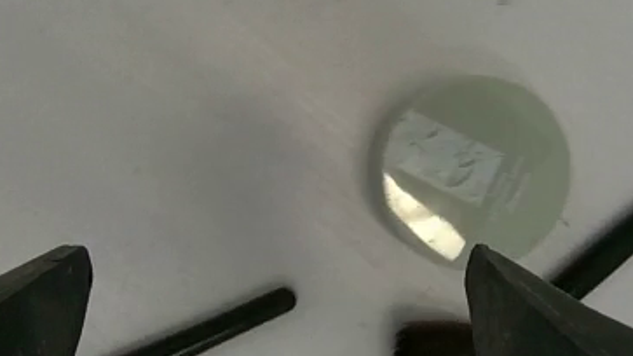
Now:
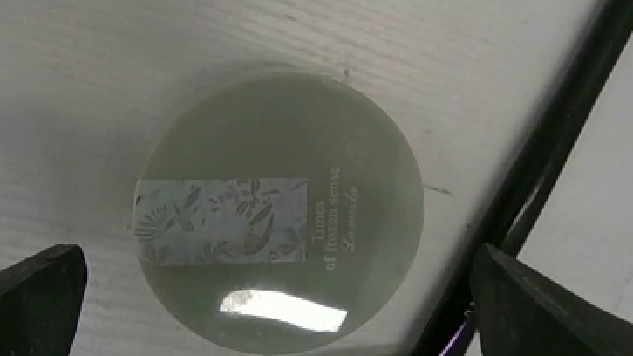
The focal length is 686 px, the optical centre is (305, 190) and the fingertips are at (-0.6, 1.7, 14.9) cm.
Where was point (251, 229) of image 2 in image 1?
[457, 170]
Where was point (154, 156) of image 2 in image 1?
[424, 99]
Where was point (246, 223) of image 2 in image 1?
[456, 165]
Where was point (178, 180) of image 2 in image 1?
[431, 119]
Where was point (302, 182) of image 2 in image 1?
[499, 155]
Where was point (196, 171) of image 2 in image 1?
[443, 119]
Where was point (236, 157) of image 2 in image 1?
[469, 122]
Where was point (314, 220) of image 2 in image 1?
[496, 183]
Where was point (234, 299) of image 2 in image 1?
[421, 212]
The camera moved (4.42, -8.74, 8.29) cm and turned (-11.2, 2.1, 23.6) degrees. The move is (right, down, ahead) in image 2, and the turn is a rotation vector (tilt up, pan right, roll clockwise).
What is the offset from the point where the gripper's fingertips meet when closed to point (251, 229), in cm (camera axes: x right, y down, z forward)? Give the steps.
Match in image 1: (457, 170)
Lens distortion: small
Without the rotation = (457, 170) rotated by (11.2, -2.1, -23.6) degrees = (387, -19)
Disparity in y = -19 − 229 = -248 px
Pixels from centre = -19 − 190 = -209 px
Depth = (focal length × move down − pixels from centre × move ahead) ÷ disparity = (686 × (-8.74) − (-209) × 8.29) ÷ (-248) = (-5995.64 − (-1732.61)) ÷ (-248) = -4263.03 ÷ (-248) = 17.2 cm
Right of the camera = (x − centre x) × depth ÷ focal length = (251 − 305) × 17.2 ÷ 686 = -1.4 cm
Down from the camera = (y − centre y) × depth ÷ focal length = (229 − 190) × 17.2 ÷ 686 = 1.0 cm
Offset = (right, down, depth) − fingertips = (-1.4, 1.0, 17.2) − (-0.6, 1.7, 14.9) = (-0.8, -0.7, 2.3) cm
Between the fingers? no
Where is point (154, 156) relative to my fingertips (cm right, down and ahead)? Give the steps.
Match in image 1: (424, 99)
Lens distortion: small
Without the rotation = (424, 99) rotated by (11.2, -2.1, -23.6) degrees = (328, -76)
Disparity in y = -76 − 156 = -232 px
Pixels from centre = -76 − 190 = -266 px
Depth = (focal length × move down − pixels from centre × move ahead) ÷ disparity = (686 × (-8.74) − (-266) × 8.29) ÷ (-232) = (-5995.64 − (-2205.14)) ÷ (-232) = -3790.5 ÷ (-232) = 16.3 cm
Right of the camera = (x − centre x) × depth ÷ focal length = (154 − 305) × 16.3 ÷ 686 = -3.6 cm
Down from the camera = (y − centre y) × depth ÷ focal length = (156 − 190) × 16.3 ÷ 686 = -0.8 cm
Offset = (right, down, depth) − fingertips = (-3.6, -0.8, 16.3) − (-0.6, 1.7, 14.9) = (-3.0, -2.5, 1.4) cm
Between the fingers? no
